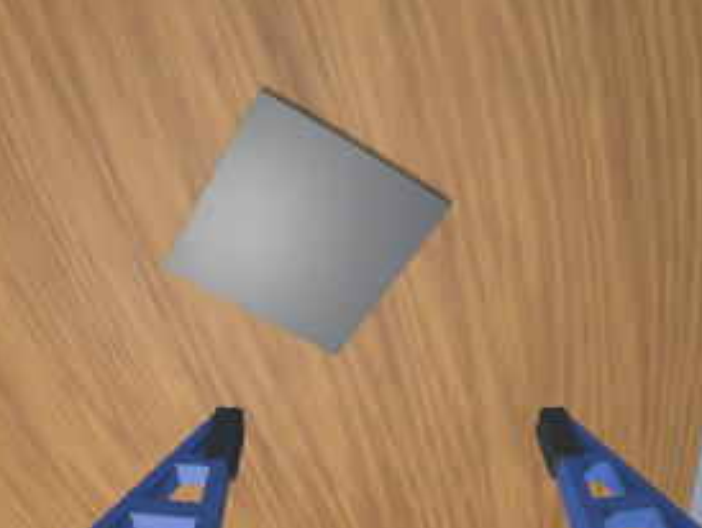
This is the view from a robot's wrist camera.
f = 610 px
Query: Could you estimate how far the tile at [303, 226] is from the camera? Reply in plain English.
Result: The depth of the tile at [303, 226] is 10.5 inches.
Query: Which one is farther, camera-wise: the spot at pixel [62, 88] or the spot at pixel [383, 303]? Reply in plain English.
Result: Of the spot at pixel [62, 88] and the spot at pixel [383, 303], the one with the larger depth is the spot at pixel [383, 303].
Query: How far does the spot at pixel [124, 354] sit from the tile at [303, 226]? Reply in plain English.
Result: The distance from the tile at [303, 226] to the spot at pixel [124, 354] is 4.8 inches.
